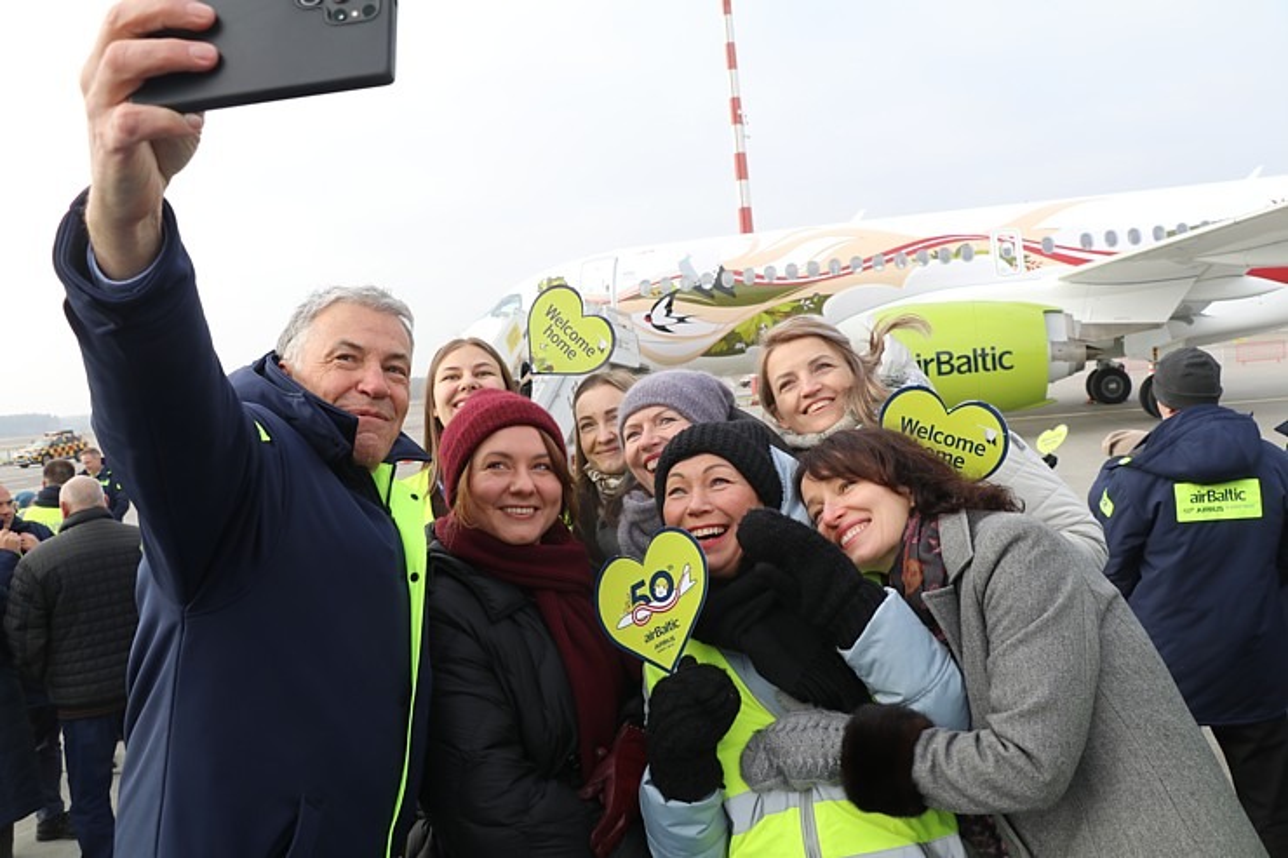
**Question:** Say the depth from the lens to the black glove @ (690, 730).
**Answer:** 1.09 metres

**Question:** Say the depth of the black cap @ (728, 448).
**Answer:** 1.34 metres

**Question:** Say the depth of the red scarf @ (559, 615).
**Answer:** 1.30 metres

